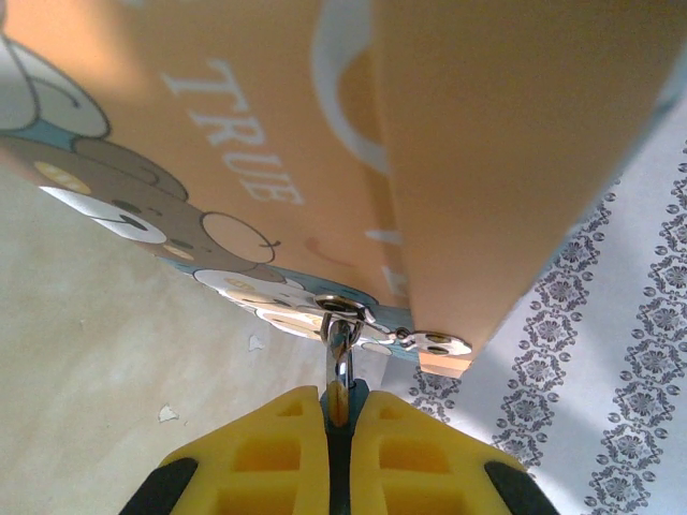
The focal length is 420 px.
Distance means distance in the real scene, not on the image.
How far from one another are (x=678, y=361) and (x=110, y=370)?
69.4 centimetres

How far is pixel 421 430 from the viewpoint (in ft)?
0.24

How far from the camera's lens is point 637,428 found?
1.854 ft

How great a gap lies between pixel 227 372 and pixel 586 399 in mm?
593

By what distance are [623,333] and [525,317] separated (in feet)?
0.42

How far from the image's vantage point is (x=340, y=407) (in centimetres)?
8.2

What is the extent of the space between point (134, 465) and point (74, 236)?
7.9 centimetres

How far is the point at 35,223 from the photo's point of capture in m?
0.08

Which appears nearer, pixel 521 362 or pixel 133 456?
pixel 133 456

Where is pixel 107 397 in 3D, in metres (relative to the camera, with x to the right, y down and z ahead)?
(-0.060, 0.036, 0.110)

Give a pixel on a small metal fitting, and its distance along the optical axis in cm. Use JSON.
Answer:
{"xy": [349, 313], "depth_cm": 9.3}

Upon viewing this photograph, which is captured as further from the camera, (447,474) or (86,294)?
(86,294)

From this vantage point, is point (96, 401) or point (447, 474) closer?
point (447, 474)

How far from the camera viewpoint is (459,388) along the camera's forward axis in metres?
0.63

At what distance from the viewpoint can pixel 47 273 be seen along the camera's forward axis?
8.5 centimetres

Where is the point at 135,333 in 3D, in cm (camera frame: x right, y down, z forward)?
(-5.4, 2.0, 11.4)

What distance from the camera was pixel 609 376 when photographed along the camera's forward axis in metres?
0.58

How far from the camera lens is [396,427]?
0.07 m
